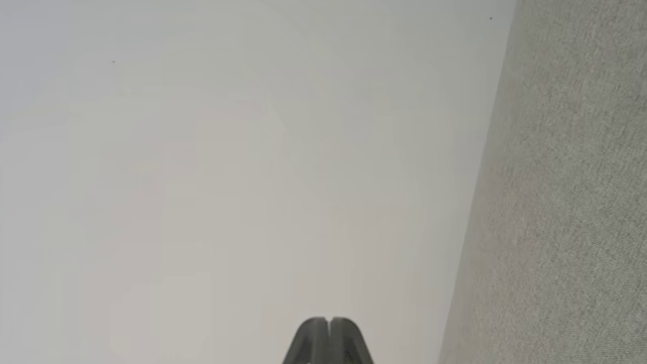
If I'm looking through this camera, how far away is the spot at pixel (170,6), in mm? 578
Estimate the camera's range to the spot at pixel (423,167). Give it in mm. 654
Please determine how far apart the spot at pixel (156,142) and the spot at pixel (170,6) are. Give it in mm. 149
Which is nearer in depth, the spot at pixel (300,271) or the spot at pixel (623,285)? spot at pixel (623,285)
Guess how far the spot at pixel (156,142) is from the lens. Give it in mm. 618
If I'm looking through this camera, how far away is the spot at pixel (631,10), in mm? 203
